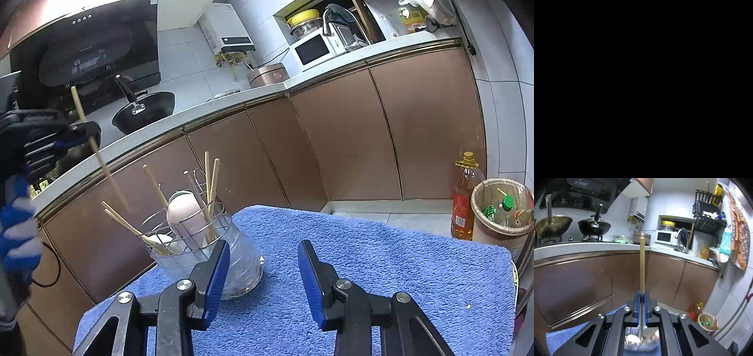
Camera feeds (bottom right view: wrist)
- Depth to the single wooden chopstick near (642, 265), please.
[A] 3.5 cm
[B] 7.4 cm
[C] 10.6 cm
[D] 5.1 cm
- C
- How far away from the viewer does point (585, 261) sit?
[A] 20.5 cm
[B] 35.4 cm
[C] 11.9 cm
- B
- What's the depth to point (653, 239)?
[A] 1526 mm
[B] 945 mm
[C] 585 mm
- A
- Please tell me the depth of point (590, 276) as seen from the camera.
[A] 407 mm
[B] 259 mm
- A
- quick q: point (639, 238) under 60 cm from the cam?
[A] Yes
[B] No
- B
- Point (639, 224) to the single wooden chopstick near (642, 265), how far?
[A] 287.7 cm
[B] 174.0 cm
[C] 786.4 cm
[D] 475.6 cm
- B
